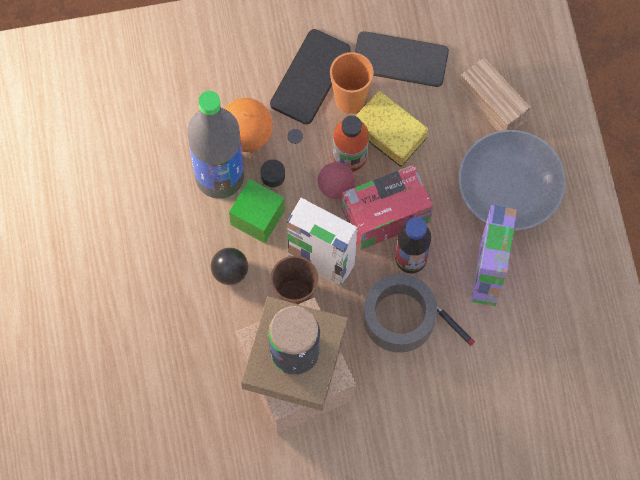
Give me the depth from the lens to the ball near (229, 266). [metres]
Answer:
about 2.7 metres
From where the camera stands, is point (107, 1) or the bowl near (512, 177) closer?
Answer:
the bowl near (512, 177)
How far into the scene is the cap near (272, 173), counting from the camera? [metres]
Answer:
about 2.8 metres
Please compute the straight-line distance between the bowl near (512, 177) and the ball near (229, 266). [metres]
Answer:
about 0.5 metres
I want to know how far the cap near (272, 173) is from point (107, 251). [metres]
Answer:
about 0.3 metres
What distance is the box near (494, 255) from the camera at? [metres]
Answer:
about 2.6 metres
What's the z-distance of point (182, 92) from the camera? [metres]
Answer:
about 2.9 metres
